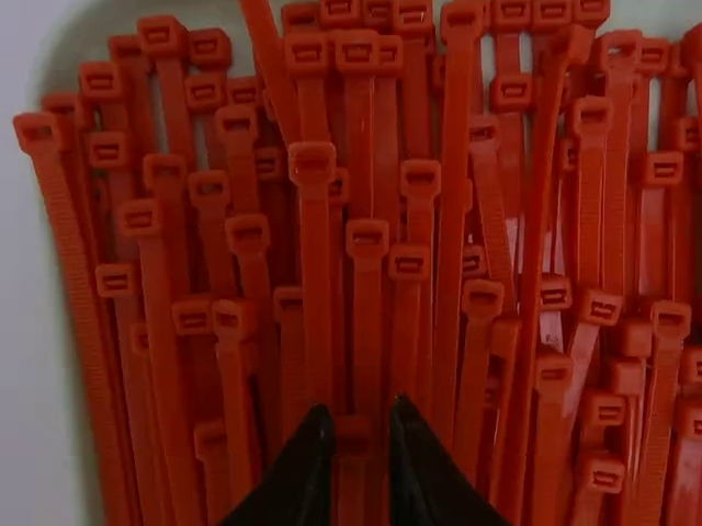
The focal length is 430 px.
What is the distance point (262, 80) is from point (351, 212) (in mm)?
38

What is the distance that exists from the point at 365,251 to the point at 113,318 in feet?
0.207

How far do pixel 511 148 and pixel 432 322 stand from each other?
0.150 ft

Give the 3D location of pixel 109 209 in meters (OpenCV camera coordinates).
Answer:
(-0.060, -0.014, 0.102)

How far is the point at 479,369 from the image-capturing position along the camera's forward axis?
0.329 feet

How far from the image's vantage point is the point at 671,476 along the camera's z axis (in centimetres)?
10.3

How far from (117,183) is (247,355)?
0.165 ft

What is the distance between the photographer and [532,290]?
0.100 m

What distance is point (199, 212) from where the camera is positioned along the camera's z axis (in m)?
0.098

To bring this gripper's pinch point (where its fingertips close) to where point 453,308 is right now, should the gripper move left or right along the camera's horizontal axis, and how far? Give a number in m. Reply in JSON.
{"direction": "right", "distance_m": 0.021}

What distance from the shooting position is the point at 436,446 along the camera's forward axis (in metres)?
0.076

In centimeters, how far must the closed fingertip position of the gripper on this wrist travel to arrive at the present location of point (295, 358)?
2.1

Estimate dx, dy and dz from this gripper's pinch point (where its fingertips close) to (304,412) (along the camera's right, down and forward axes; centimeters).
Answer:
(-1.3, -0.1, 0.3)

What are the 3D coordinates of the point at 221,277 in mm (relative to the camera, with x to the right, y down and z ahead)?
(-32, 2, 99)

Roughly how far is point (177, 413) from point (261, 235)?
4.5cm

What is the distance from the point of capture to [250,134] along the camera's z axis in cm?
9.8

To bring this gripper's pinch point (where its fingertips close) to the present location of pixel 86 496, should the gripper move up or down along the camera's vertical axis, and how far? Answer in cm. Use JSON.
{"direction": "down", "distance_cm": 2.2}

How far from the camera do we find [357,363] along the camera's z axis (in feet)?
0.320

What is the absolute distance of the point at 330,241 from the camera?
0.094 metres

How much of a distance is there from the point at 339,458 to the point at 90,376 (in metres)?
0.063

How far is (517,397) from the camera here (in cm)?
10.1

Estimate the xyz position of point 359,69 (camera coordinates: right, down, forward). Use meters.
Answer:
(0.000, -0.042, 0.091)
